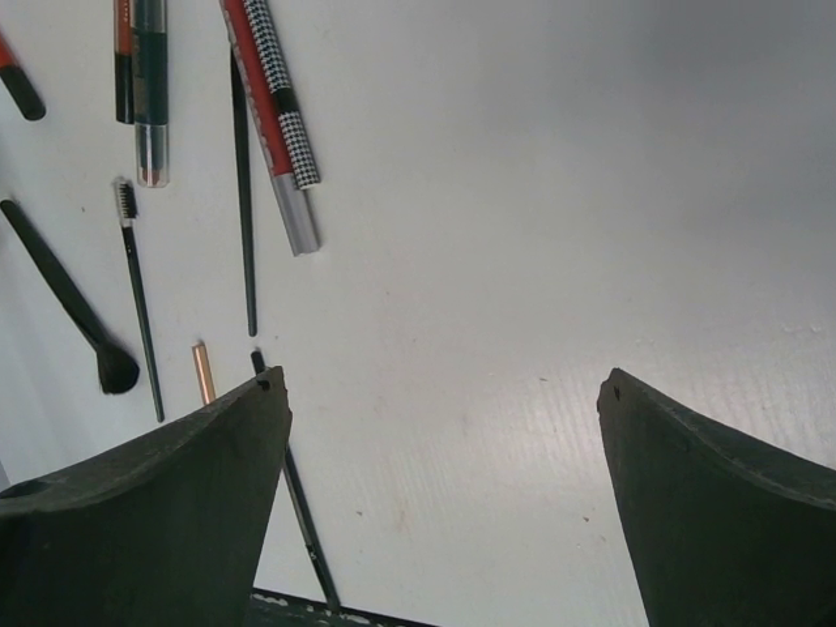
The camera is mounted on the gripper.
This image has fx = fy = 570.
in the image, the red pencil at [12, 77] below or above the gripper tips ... above
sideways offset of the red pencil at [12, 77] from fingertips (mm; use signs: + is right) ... -301
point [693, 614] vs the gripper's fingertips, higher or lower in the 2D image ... lower
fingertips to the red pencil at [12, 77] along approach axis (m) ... 0.29
